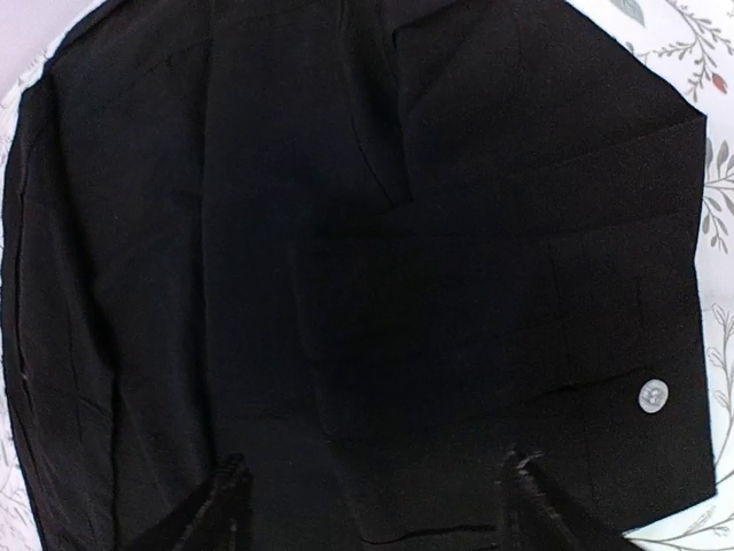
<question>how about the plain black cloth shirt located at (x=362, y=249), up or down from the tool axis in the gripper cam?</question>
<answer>up</answer>
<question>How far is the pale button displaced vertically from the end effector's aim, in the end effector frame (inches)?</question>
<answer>0.3 up</answer>
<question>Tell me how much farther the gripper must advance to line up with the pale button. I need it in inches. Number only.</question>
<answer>0.5</answer>
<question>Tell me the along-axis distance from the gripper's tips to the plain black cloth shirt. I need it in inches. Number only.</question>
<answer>2.3</answer>
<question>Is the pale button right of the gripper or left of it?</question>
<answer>right</answer>
